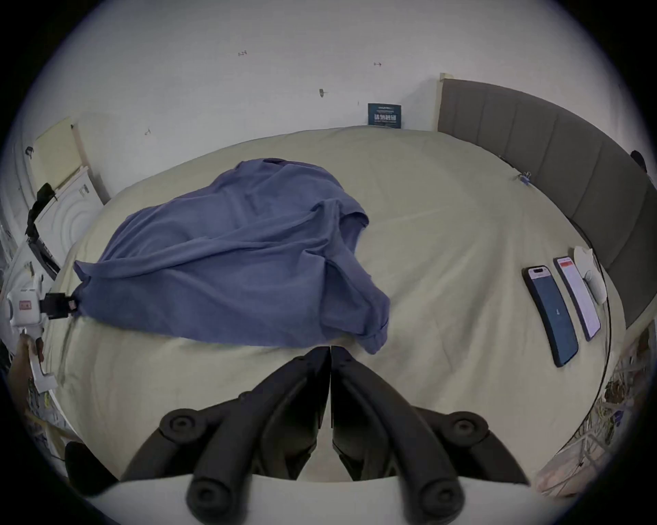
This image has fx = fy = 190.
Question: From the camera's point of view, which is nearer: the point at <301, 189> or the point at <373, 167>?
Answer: the point at <301, 189>

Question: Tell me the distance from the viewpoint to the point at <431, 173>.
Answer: 351 millimetres

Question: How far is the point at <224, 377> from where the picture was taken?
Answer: 140 millimetres

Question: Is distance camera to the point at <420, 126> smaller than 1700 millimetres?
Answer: yes

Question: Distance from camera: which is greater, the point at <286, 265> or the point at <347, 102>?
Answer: the point at <347, 102>

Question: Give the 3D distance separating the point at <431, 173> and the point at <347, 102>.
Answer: 693 millimetres

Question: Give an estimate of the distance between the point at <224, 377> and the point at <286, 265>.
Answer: 127 millimetres

